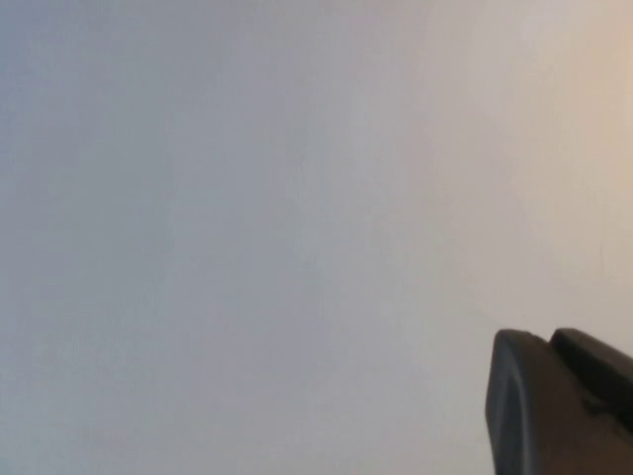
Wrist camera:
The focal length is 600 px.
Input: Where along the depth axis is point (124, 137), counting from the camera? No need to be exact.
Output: 41 cm
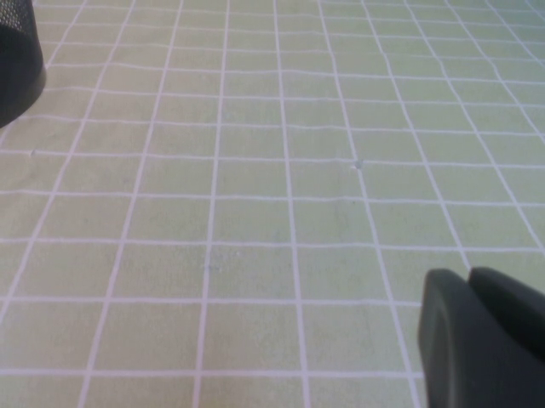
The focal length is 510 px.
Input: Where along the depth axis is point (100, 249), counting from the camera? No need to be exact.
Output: 30 cm
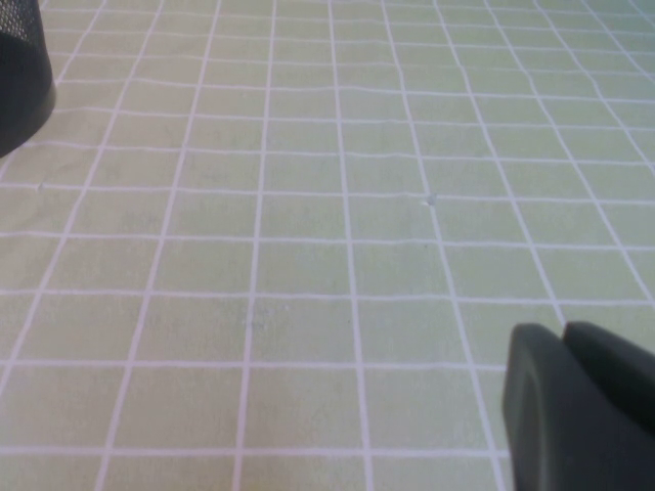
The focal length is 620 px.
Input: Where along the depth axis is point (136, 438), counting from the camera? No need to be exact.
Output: 25 cm
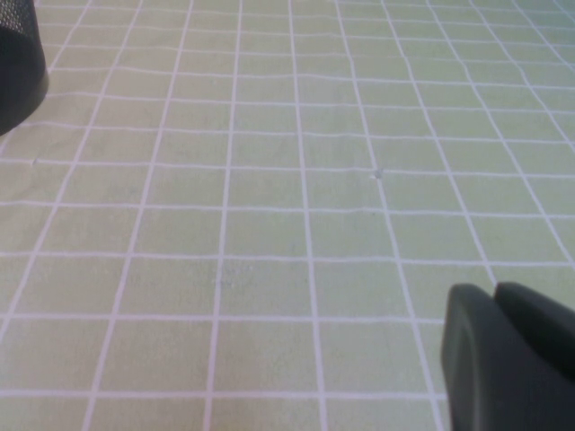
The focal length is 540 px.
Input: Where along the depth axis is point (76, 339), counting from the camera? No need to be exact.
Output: 26 cm
